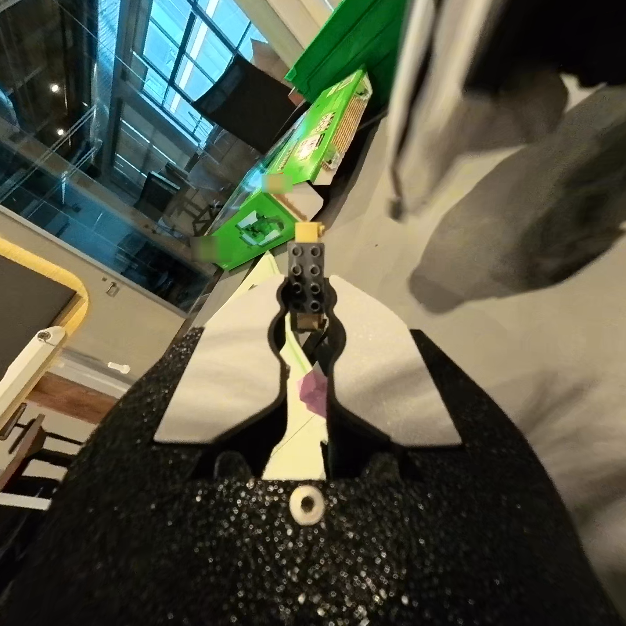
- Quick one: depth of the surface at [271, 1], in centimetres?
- The depth is 301.2 cm.
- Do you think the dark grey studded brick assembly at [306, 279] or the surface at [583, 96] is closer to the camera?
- The dark grey studded brick assembly at [306, 279] is in front.
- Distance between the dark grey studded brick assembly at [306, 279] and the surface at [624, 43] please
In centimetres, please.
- About 13.5 cm apart.
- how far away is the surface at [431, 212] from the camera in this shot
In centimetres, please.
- 22.0 cm or so.
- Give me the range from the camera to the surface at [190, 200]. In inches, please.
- Looks like 156.4 in.
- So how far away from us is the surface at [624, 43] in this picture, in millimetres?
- About 98 mm from the camera.
